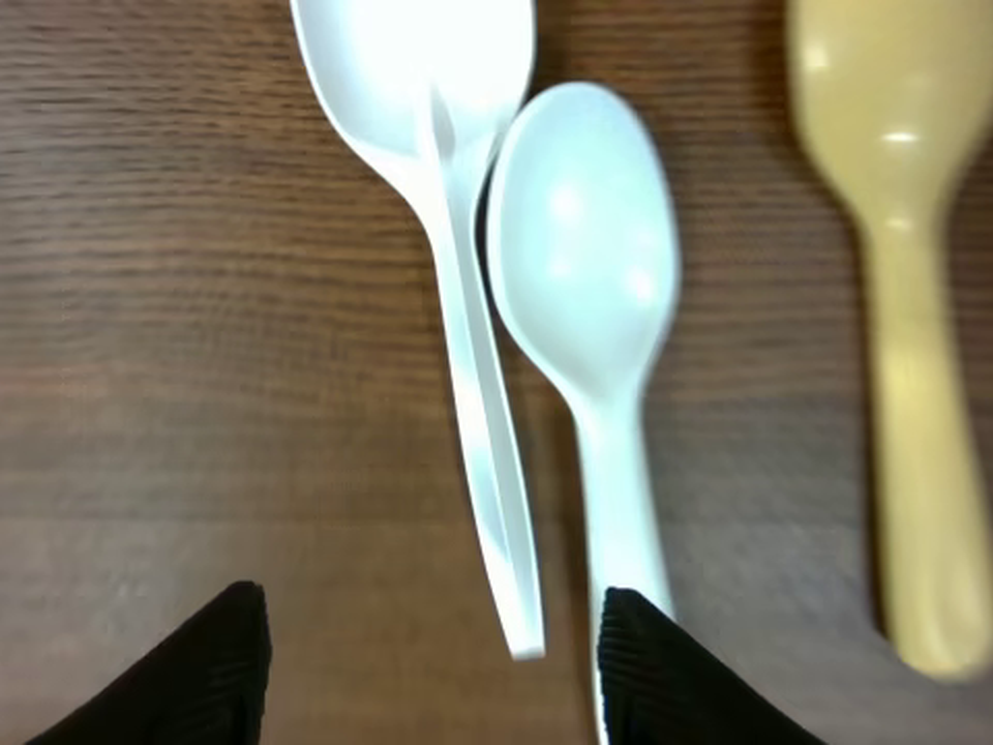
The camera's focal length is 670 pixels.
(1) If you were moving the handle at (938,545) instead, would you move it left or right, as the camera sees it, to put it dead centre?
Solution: Left.
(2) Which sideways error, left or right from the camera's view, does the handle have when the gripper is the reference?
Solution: Right.
